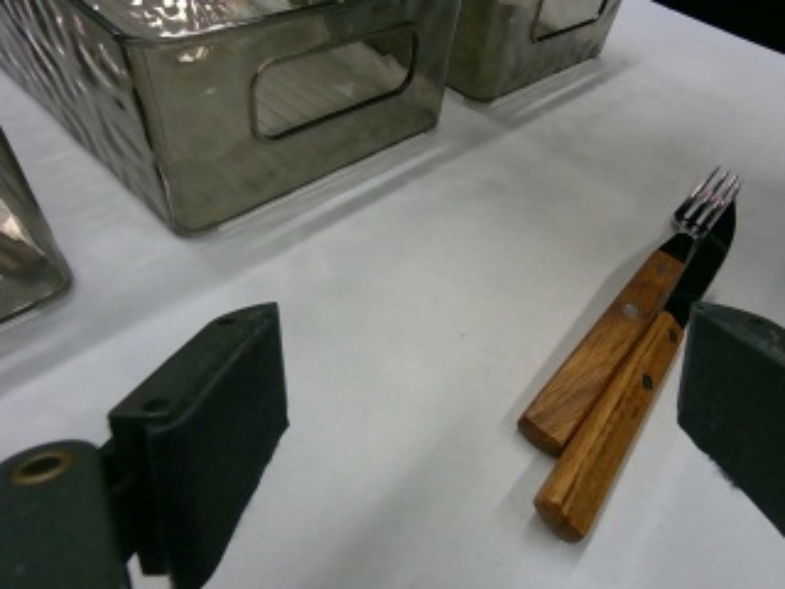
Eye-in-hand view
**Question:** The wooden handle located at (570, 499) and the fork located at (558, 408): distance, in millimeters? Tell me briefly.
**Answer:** roughly 31 mm

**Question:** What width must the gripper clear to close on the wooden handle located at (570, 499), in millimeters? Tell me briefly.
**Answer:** 16 mm

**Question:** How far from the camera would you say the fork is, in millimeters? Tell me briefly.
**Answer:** About 167 mm from the camera.

